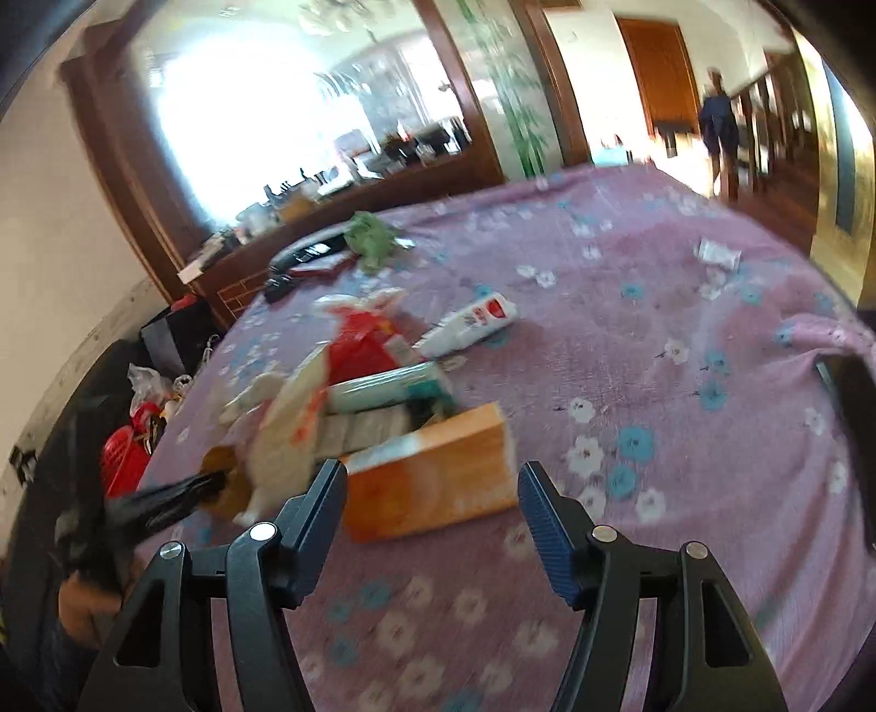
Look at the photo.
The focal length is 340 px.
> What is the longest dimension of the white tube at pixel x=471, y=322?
In the real world, the longest dimension of the white tube at pixel x=471, y=322 is about 9.3 centimetres.
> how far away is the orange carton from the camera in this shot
From the lens, the orange carton is about 17.0 centimetres away.
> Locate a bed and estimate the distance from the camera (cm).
This image doesn't seem to have a bed in it.
